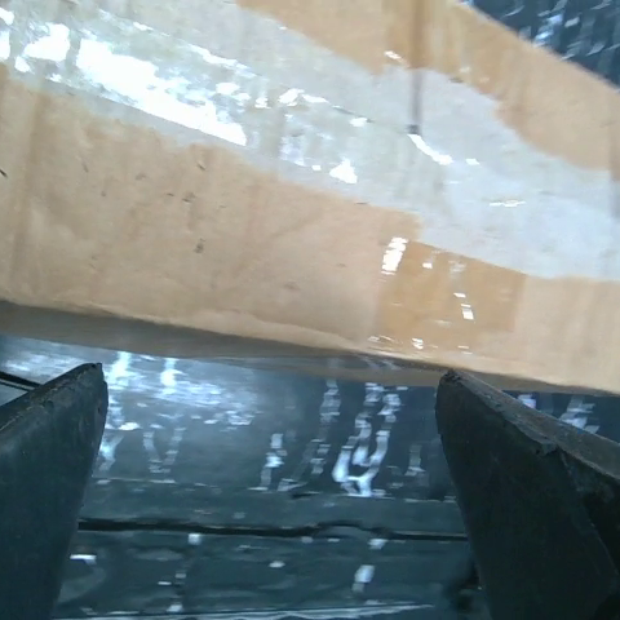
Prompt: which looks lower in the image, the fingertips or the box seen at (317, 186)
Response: the fingertips

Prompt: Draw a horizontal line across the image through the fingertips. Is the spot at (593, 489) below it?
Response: yes

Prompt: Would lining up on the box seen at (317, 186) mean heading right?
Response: yes

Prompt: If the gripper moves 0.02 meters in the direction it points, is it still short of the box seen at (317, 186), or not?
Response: yes

